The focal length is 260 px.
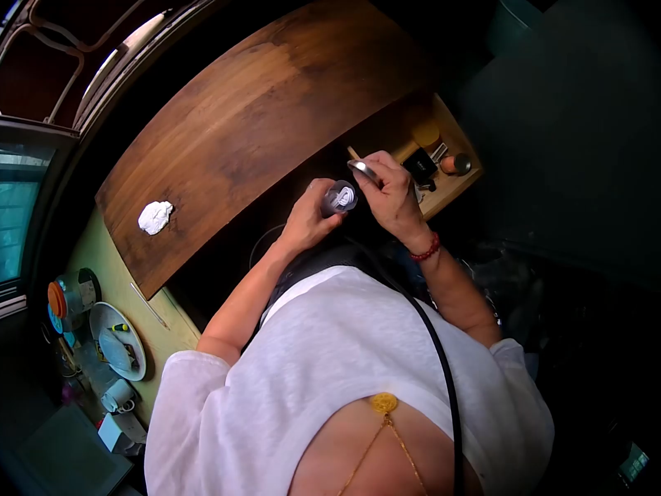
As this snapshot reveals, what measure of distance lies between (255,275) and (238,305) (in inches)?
2.08

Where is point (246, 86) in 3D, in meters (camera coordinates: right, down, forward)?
(-0.174, -0.339, 0.435)

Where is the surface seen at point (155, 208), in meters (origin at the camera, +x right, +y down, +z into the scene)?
(-0.395, -0.088, 0.471)

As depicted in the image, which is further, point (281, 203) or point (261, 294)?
point (281, 203)

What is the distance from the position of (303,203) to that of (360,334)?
23.2cm

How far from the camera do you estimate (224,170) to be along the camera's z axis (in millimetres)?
463

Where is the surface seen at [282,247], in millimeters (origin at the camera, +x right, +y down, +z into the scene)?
(-71, -1, 379)

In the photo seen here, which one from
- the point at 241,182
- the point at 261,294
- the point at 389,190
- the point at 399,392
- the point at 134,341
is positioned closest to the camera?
the point at 399,392

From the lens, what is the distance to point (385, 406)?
17.1cm

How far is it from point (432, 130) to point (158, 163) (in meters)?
0.662

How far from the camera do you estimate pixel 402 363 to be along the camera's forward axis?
0.198 meters

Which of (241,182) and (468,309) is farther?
(241,182)

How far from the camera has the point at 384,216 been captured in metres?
0.303

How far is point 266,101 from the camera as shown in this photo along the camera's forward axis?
1.442ft

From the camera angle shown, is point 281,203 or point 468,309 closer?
point 468,309

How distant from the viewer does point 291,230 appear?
385 mm

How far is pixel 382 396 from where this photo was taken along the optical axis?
0.180m

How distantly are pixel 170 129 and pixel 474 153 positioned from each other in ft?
2.309

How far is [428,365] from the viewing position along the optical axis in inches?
7.78

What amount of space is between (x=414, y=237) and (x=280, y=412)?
0.241 metres

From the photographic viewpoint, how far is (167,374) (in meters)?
0.221

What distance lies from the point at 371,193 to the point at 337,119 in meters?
0.224

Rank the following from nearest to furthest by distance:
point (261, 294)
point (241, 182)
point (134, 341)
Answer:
point (261, 294)
point (241, 182)
point (134, 341)
